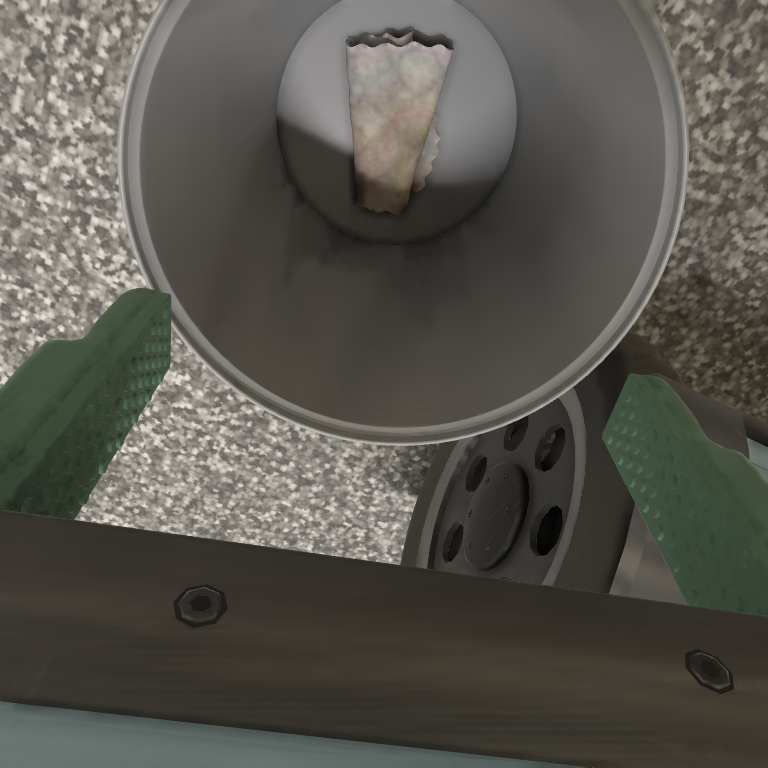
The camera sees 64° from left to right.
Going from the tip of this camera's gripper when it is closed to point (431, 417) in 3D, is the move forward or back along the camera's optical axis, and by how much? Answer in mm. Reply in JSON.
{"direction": "forward", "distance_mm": 182}

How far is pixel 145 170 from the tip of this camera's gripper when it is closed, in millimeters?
183

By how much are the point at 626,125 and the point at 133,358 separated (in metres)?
0.26

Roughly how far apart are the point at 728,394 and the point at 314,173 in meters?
0.46

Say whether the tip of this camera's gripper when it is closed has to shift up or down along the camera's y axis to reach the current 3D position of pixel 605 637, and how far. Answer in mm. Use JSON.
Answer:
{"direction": "down", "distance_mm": 30}

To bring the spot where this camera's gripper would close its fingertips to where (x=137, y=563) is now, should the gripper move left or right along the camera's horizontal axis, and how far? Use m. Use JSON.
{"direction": "left", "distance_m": 0.028}

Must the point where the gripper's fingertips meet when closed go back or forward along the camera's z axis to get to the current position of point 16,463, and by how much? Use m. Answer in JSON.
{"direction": "back", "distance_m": 0.066}

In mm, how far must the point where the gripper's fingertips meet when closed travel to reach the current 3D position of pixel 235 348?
188

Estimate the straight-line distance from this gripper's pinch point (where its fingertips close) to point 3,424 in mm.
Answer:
86

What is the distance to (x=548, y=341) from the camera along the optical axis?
0.34 meters

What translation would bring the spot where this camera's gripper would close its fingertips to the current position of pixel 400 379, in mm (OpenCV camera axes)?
(6, 1, 215)

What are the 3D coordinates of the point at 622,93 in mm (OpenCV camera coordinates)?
(109, -133, 282)

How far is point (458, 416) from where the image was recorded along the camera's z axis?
0.33 meters

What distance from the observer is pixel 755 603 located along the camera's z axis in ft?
0.32

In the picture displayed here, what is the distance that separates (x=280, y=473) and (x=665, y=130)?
52.4 centimetres

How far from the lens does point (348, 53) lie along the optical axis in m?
0.46

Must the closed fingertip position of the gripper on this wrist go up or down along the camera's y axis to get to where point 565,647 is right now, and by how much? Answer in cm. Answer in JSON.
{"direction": "down", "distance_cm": 3.0}

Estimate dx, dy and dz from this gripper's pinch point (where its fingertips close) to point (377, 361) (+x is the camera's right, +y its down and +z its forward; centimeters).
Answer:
(-0.8, -1.0, 23.1)

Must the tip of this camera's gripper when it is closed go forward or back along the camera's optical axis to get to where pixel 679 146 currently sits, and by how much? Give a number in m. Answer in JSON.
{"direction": "forward", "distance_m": 0.101}

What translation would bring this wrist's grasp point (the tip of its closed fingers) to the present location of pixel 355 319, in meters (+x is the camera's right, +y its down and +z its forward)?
(-0.023, -0.040, 0.269)
